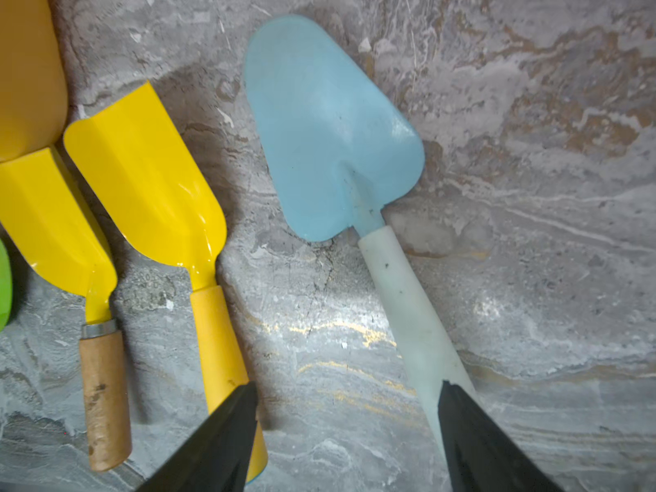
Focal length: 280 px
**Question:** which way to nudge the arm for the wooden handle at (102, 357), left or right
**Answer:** Left.

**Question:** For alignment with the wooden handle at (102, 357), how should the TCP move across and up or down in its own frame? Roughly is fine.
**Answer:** 17 cm to the left, then 6 cm down.

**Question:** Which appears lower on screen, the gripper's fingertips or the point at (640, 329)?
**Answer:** The gripper's fingertips.

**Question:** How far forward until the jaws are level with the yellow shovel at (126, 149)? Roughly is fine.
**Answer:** Approx. 10 cm.

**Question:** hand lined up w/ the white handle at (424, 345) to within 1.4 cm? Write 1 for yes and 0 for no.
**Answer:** 0

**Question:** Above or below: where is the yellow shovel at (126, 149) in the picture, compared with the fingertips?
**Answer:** Above.

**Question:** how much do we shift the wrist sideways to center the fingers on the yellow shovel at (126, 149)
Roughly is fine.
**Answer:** 13 cm to the left.

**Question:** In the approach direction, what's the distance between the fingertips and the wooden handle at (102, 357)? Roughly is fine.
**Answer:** Approx. 7 cm.

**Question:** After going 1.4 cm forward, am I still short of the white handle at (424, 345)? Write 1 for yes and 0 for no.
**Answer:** 1

